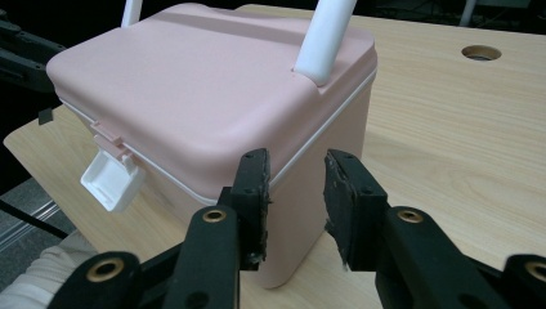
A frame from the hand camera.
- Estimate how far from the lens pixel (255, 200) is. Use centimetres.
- 7.3 centimetres
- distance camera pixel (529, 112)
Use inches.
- 12.3 inches
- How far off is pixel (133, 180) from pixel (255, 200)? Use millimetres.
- 125 millimetres
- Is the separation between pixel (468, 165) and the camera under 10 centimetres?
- No
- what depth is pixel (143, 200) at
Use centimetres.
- 30.3 centimetres
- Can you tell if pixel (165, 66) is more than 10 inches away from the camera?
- No
